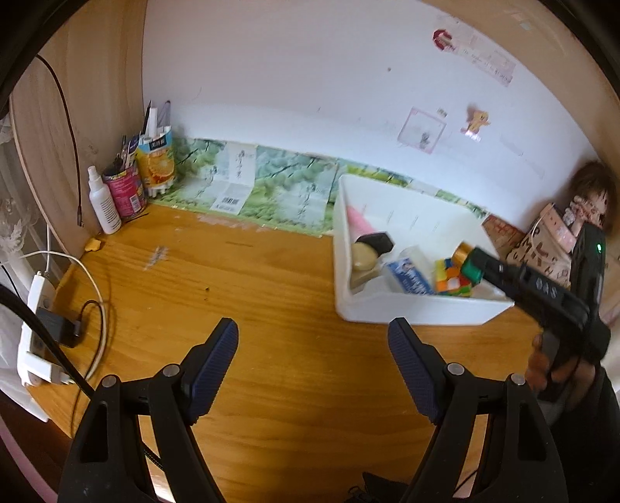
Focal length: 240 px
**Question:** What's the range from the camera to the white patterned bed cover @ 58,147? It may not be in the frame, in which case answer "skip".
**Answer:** skip

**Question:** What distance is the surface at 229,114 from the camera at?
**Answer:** ~14.0in

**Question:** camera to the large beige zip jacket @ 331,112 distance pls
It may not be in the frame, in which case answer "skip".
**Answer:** skip

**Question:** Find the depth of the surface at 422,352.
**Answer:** ~3.2in

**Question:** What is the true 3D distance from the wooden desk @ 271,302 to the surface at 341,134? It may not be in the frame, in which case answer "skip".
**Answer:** ~11.8in

